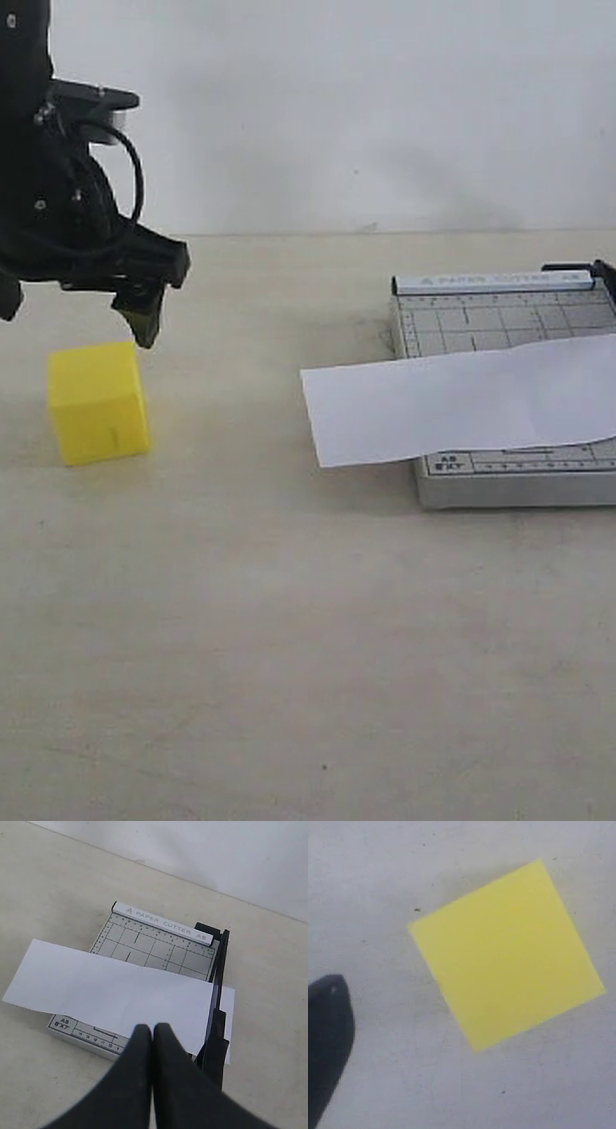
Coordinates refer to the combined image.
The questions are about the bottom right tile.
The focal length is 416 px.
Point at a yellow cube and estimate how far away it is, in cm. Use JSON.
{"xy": [507, 953], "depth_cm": 16.7}
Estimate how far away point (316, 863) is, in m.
0.23
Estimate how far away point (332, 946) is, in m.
0.24
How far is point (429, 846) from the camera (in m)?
0.23
